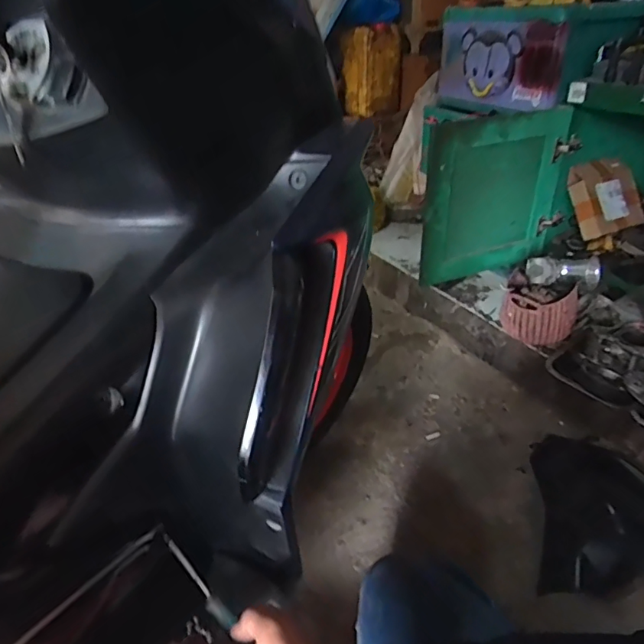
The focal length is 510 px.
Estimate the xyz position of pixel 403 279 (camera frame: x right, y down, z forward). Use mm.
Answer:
(249, -130, 1546)

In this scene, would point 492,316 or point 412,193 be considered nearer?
point 492,316

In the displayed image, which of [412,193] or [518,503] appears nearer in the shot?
[518,503]

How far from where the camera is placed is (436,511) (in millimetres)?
985

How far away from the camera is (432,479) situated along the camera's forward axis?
3.399 ft

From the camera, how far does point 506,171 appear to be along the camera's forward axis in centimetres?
125.8

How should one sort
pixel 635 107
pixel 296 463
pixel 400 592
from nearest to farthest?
1. pixel 296 463
2. pixel 400 592
3. pixel 635 107

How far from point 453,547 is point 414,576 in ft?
0.925

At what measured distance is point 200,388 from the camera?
1.445ft

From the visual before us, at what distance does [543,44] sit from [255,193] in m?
0.996

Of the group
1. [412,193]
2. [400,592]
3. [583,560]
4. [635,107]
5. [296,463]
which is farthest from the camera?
[412,193]

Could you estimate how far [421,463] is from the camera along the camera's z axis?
1.069m

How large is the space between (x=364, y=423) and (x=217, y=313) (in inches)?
30.72

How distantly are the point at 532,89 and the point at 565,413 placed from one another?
76.2 centimetres

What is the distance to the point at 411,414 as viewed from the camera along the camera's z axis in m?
1.178

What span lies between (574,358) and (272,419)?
91.7cm

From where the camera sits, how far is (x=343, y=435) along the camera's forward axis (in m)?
1.117

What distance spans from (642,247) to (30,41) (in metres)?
1.487

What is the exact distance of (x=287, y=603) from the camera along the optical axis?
613 millimetres

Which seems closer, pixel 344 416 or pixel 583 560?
pixel 583 560

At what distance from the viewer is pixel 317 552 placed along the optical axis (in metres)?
0.885

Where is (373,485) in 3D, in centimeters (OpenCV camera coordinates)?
(10.5, 33.2, 103.0)

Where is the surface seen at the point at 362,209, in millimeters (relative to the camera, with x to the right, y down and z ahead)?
(42, -116, 524)
